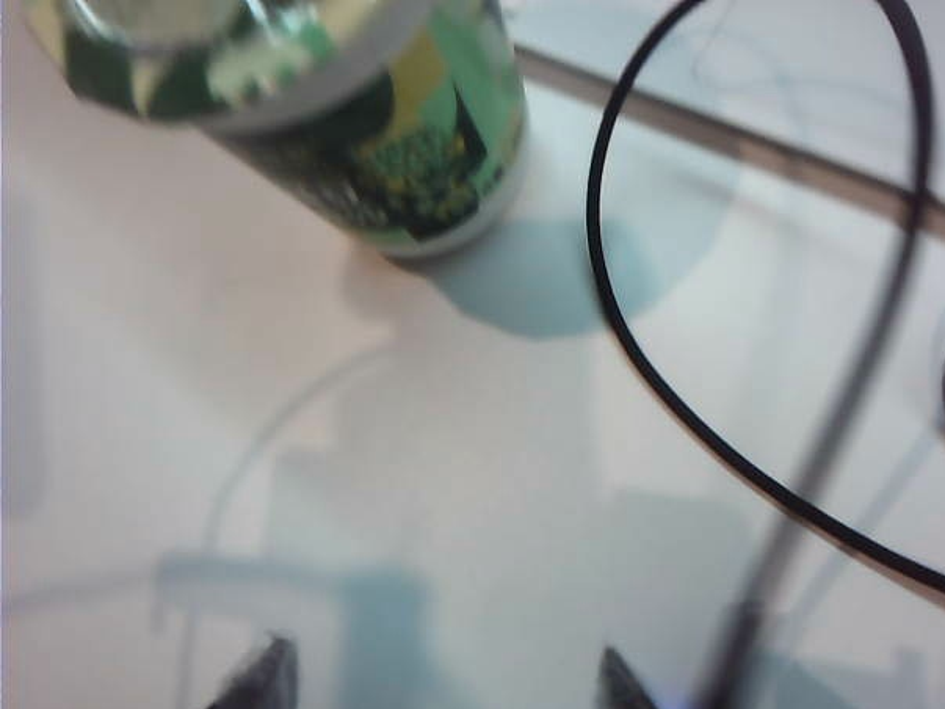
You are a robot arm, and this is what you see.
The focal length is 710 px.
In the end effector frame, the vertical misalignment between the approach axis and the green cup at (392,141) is 4.7 cm up.
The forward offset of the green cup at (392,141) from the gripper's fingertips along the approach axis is 8.1 cm.
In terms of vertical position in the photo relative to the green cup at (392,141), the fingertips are further down.
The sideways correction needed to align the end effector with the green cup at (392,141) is 1.6 cm left.
